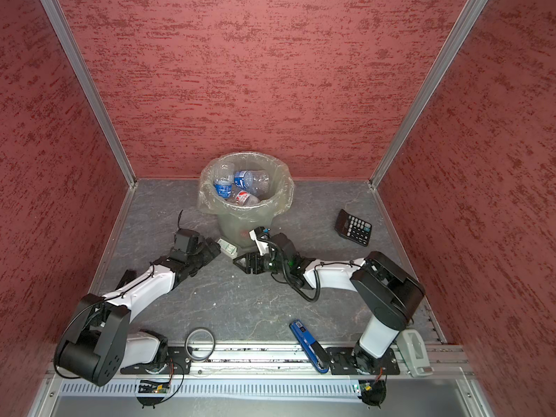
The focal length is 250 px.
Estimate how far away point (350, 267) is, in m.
0.553
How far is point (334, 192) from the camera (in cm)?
119.4
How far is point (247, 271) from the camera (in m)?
0.798
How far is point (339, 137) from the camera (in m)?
1.076
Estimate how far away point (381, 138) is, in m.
1.089
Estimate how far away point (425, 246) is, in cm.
93.3
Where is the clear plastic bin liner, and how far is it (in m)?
(278, 196), 0.801 m
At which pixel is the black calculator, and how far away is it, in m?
(360, 230), 1.039 m
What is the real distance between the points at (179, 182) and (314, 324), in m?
0.841
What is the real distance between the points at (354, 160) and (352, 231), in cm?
35.2
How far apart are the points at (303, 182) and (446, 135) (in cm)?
55.7
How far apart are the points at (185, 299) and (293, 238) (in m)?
0.476
